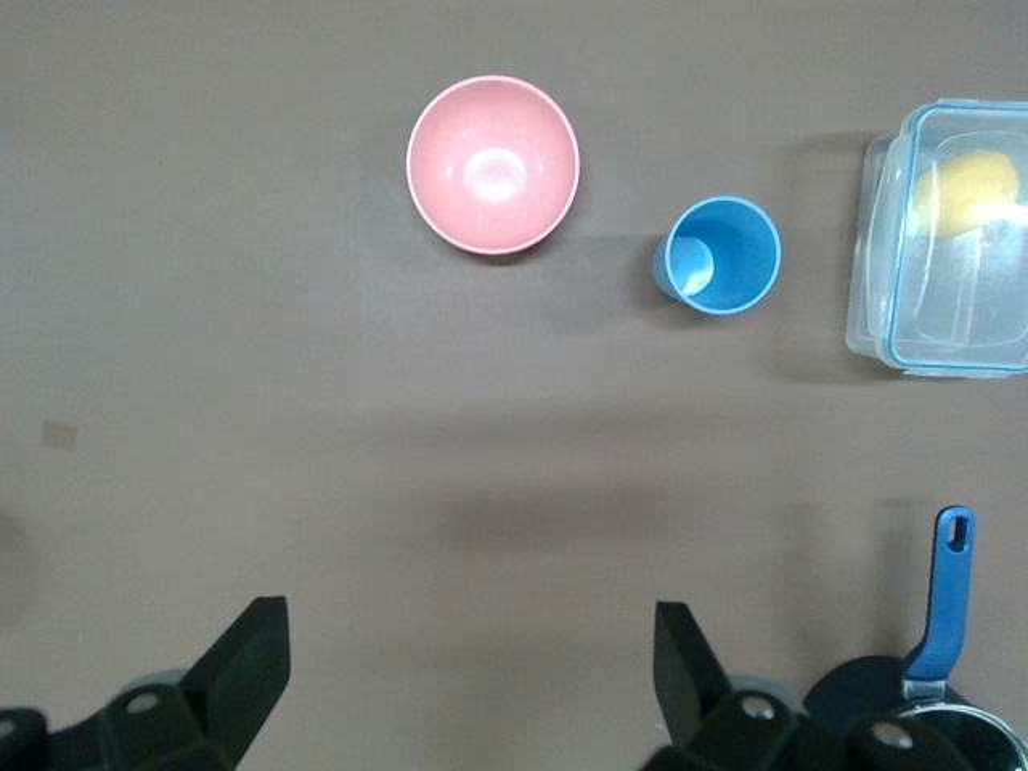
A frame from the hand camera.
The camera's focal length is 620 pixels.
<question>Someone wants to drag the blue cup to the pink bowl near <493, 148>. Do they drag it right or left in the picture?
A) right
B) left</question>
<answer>B)</answer>
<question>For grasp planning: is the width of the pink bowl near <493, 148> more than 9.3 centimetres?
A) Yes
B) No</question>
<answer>A)</answer>
